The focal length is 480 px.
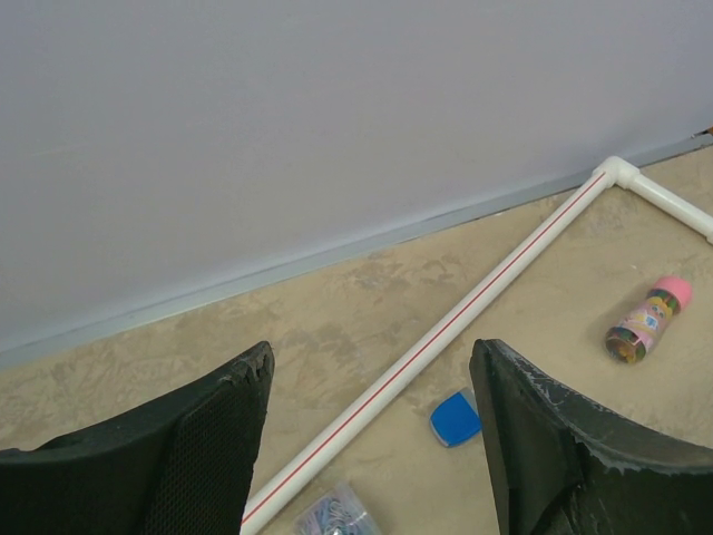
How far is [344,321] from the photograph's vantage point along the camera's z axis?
0.540m

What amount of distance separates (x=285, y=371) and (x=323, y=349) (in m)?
0.045

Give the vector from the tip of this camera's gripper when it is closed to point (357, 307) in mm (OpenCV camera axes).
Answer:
(-6, 19, 403)

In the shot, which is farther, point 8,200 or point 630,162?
point 630,162

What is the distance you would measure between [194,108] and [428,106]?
0.227 metres

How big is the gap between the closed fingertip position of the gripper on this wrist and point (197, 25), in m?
0.321

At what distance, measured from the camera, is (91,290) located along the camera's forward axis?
53.0cm

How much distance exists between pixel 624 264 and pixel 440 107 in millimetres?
308

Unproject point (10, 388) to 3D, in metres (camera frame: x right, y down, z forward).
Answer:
(-0.342, 0.121, 0.510)

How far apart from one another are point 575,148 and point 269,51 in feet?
1.467

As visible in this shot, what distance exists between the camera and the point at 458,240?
60.1 cm

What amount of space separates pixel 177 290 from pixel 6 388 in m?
0.182

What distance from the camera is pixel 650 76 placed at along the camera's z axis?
58.2 centimetres

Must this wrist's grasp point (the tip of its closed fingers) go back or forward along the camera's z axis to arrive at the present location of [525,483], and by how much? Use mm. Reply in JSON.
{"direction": "back", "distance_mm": 46}

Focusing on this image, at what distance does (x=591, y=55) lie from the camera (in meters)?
0.518

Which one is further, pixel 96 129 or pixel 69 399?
pixel 69 399

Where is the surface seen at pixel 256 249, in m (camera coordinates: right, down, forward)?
(-0.113, -0.021, 0.568)

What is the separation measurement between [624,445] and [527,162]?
0.612 metres

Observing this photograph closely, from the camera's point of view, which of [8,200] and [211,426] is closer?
[211,426]

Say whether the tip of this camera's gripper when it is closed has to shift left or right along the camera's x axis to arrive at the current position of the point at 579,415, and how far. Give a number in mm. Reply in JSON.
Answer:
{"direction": "right", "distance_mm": 34}

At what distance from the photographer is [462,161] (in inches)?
22.72

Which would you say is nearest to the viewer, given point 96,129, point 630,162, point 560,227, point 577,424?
point 577,424

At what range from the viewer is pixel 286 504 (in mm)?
432

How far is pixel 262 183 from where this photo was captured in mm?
499

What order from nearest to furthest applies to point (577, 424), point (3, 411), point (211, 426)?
point (577, 424), point (211, 426), point (3, 411)

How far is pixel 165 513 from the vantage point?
8.2 centimetres

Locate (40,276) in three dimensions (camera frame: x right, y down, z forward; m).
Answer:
(-0.304, 0.009, 0.494)
